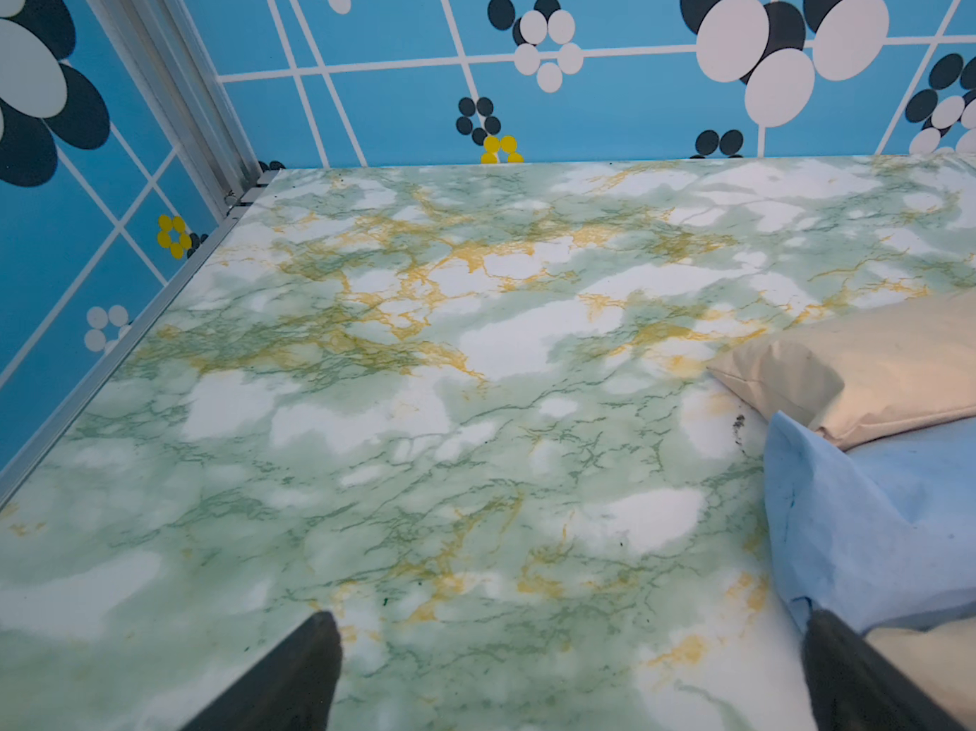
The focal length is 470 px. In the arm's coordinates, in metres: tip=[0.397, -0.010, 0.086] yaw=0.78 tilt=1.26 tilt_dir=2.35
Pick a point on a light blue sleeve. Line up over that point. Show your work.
Light blue sleeve: at (972, 514)
Where the gripper would land: (561, 723)
Offset right in the image ~ 0.121 m
Offset up in the image ~ 0.037 m
Image right, in the arm's axes = (cos(yaw), sin(yaw)) = (cos(0.78), sin(0.78)) = (0.711, 0.703)
Image up, in the arm's axes = (-sin(yaw), cos(yaw)) = (-0.703, 0.711)
Move = offset right * image right + offset up * image up = 0.121 * (0.711, 0.703) + 0.037 * (-0.703, 0.711) = (0.060, 0.111) m
Target = tip + move = (0.397, -0.010) + (0.060, 0.111) = (0.457, 0.101) m
Length of the move = sqrt(0.060**2 + 0.111**2) = 0.126 m
Lined up already (within 0.02 m)? 0.126 >= 0.02, so no
